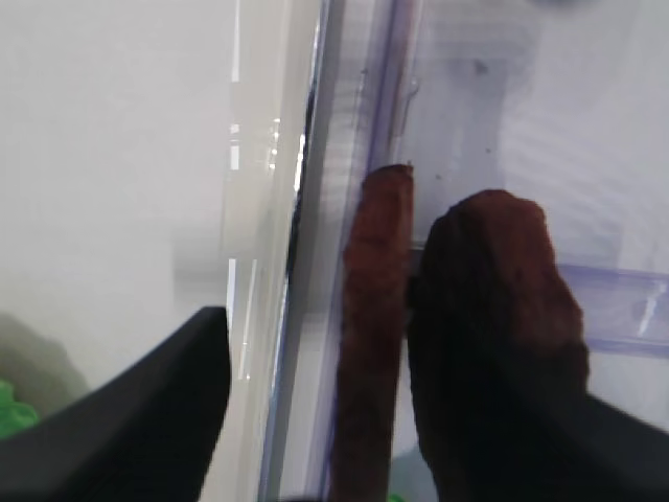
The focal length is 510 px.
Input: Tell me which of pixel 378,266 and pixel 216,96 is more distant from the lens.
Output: pixel 216,96
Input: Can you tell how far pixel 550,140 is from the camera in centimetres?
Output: 19.1
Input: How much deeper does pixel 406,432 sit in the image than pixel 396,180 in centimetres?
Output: 9.2
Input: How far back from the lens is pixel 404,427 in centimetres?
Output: 21.5
